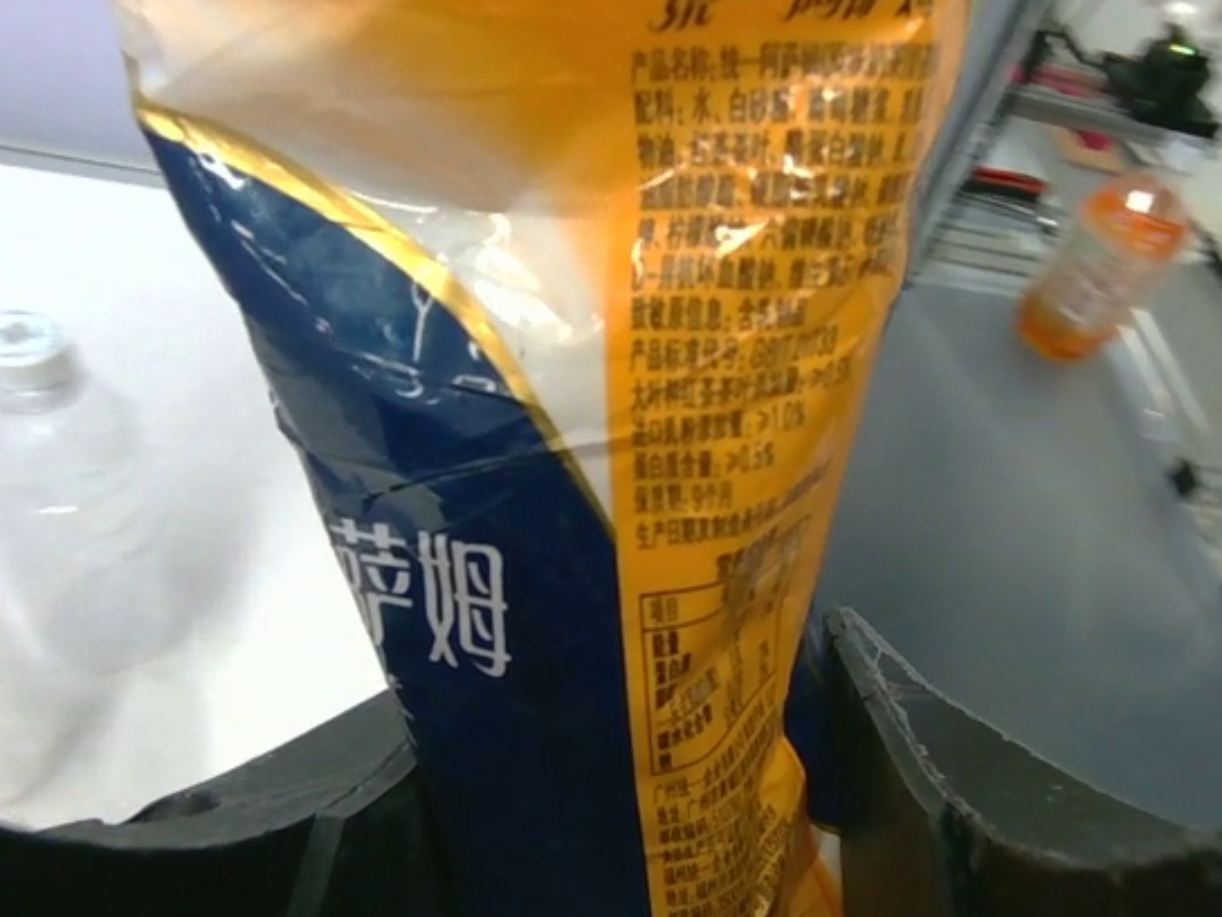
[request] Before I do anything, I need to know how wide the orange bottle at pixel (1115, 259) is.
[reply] 8.4 centimeters
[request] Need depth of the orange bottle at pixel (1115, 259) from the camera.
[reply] 79.1 centimeters
